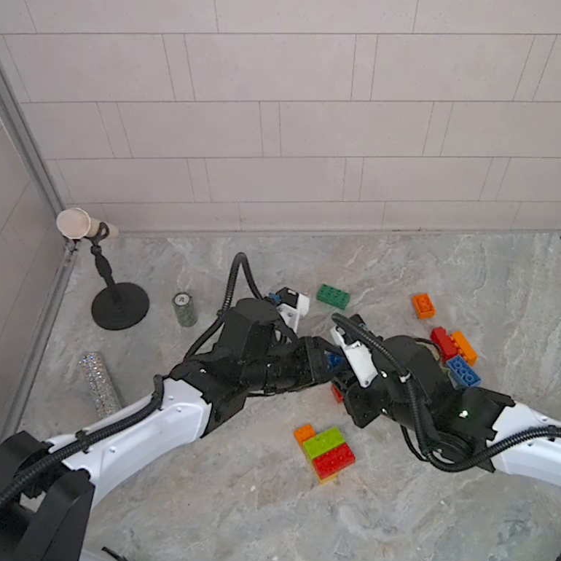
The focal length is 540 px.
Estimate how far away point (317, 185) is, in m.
1.154
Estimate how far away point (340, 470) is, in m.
0.861
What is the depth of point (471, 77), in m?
0.968
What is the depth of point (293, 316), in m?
0.771
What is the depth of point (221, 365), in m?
0.663
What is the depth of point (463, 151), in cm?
108.8
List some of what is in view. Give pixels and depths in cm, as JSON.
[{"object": "long orange lego brick", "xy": [465, 346], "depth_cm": 100.4}, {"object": "small orange lego brick", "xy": [425, 310], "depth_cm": 106.4}, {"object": "dark green lego brick", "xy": [332, 295], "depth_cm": 108.7}, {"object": "green camouflage can", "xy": [183, 301], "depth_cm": 100.7}, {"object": "black microphone stand", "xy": [120, 306], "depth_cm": 106.6}]
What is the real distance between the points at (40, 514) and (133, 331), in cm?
64.1
